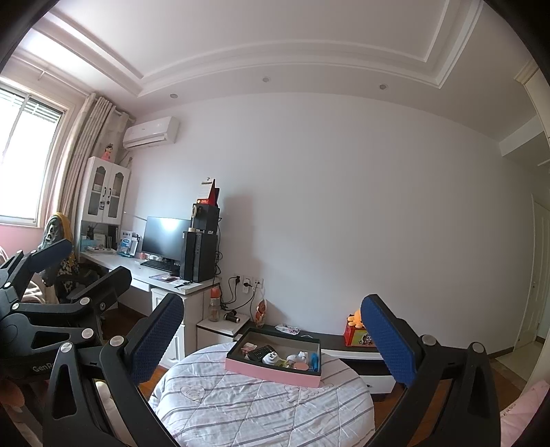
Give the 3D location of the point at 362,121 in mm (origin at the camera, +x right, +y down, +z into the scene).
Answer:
(843, -1048, 1616)

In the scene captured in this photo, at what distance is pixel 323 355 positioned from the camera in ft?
2.21

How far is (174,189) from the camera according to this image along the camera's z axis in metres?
1.94

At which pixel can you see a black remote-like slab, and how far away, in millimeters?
[260,352], 602 millimeters

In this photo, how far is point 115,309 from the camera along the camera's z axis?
1.96m

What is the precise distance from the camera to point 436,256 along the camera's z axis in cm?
140.0

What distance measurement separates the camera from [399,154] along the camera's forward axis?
152.7 cm

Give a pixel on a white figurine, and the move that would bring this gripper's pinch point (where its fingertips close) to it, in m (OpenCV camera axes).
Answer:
(298, 357), offset (0.087, 0.343, 0.453)

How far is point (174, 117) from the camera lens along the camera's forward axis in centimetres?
189.7

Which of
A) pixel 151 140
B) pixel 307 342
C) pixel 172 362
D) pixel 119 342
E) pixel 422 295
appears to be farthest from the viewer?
pixel 151 140

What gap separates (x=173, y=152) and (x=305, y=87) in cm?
152.3

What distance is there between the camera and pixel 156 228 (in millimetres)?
1764

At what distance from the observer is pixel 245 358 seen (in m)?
0.58

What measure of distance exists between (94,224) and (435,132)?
3.77 meters

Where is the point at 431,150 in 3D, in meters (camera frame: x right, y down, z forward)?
(1.516, -0.800, 1.453)

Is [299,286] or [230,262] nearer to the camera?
[299,286]

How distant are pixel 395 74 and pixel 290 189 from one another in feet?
4.67

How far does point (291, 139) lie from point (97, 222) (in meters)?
2.20

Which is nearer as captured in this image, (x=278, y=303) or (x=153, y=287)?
(x=153, y=287)
